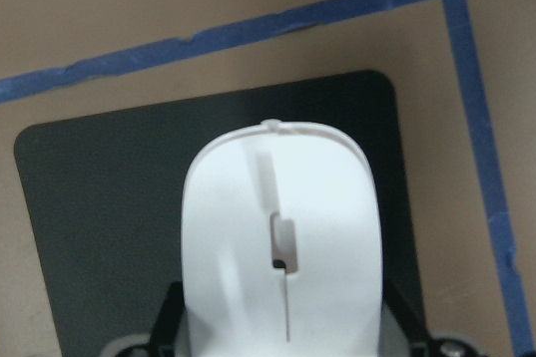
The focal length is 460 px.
Check the distance from my fingertips to the mouse @ [280, 242]. Measure in meters. About 0.037 metres.
